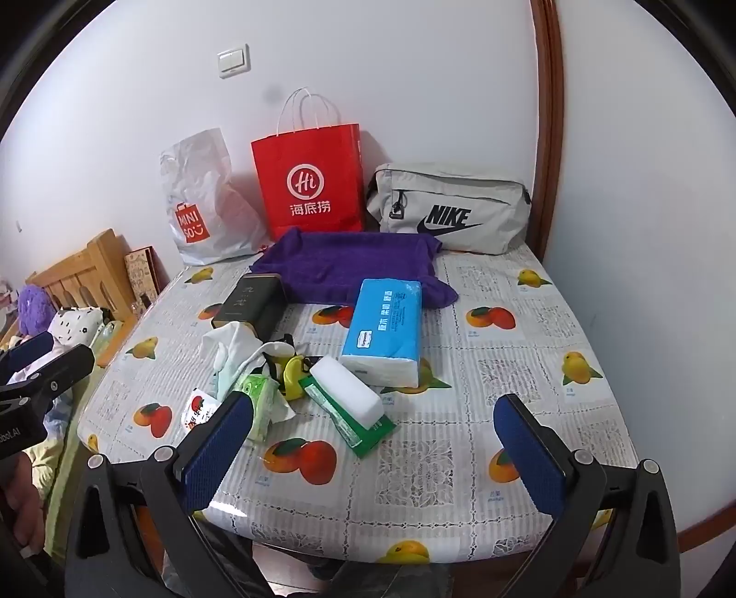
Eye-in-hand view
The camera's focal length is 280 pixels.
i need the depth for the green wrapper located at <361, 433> I'd estimate 11.4 inches.
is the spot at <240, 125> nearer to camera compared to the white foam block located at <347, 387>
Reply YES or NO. NO
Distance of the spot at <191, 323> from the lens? Somewhere near 18.3 inches.
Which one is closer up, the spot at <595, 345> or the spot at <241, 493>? The spot at <241, 493>, I think.
